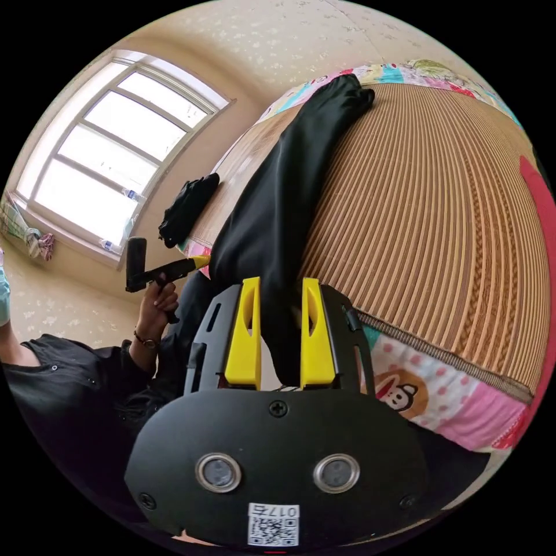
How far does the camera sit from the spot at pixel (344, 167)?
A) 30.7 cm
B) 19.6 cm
B
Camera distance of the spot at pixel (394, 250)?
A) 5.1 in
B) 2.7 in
A
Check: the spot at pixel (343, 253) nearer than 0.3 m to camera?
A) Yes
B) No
A
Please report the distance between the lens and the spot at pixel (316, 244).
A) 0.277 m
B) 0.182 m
B
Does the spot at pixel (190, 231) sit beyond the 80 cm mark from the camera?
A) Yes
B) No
B
